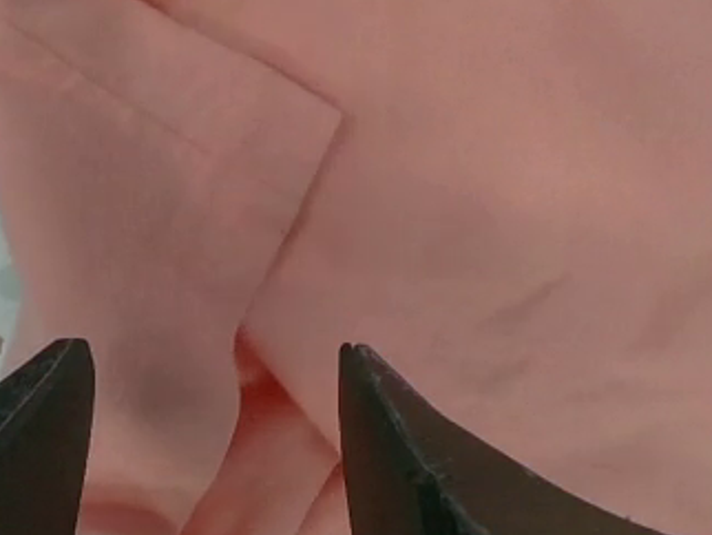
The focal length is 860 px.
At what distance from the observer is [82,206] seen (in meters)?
0.174

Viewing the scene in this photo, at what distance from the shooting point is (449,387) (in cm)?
21.8

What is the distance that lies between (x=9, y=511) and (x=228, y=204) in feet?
0.354

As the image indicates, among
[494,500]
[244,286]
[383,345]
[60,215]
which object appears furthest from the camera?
[383,345]

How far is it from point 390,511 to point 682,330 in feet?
0.444

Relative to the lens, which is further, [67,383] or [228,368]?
[228,368]

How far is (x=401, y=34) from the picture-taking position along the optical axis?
191 mm

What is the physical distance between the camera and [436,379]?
0.715ft

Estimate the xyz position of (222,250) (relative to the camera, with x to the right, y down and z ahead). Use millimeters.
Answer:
(-30, -4, 192)

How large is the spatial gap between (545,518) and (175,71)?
13.9 cm

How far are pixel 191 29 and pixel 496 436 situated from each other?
12.3 centimetres

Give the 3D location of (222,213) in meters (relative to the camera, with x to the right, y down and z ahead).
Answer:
(-0.030, -0.012, 0.192)

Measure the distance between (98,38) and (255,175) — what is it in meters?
0.046

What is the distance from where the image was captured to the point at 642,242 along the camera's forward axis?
20.3cm

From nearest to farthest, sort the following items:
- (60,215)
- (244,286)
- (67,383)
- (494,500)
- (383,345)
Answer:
(494,500), (67,383), (60,215), (244,286), (383,345)

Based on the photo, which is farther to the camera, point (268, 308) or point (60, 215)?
point (268, 308)

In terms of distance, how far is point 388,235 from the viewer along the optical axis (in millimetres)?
207

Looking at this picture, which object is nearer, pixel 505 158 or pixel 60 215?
pixel 60 215

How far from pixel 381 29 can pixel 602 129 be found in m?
0.053

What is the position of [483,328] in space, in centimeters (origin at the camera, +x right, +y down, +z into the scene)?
(3.0, 1.4, 21.3)

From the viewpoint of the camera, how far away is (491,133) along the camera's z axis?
19.7 cm

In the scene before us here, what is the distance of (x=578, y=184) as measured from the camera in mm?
200

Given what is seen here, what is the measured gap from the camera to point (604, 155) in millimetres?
197
